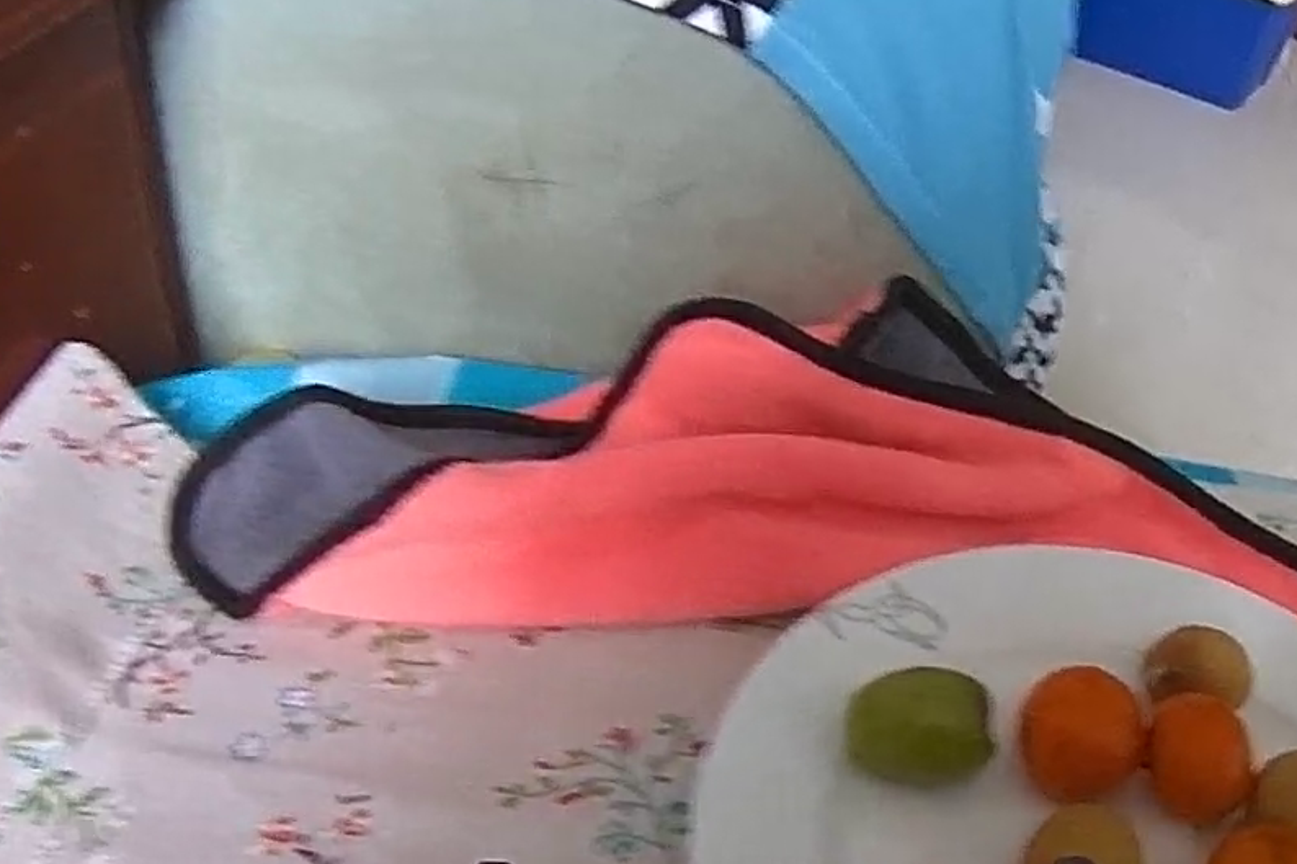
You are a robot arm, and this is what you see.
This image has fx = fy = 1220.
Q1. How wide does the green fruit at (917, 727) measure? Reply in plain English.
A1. It's about 3.4 centimetres across.

